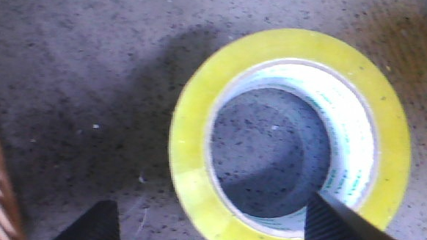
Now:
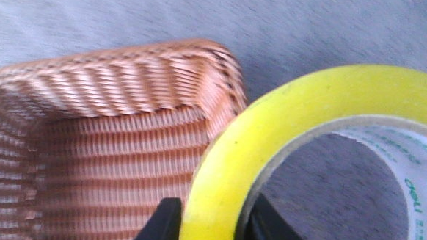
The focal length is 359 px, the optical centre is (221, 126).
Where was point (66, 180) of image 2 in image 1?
out of view
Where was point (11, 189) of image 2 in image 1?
out of view
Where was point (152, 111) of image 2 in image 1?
out of view
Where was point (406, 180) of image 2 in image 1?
moved
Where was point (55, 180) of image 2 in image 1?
out of view
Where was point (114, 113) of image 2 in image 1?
out of view
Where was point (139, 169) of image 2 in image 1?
out of view
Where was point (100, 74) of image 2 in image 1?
out of view
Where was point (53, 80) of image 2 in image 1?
out of view
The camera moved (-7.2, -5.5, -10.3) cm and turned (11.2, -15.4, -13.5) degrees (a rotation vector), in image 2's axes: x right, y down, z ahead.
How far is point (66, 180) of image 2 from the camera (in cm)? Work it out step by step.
Same point in image 1: out of view, so can't triangulate
Depth ≈ 34.4 cm
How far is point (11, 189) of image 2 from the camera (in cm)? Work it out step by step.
Same point in image 1: out of view, so can't triangulate
Depth ≈ 33.0 cm
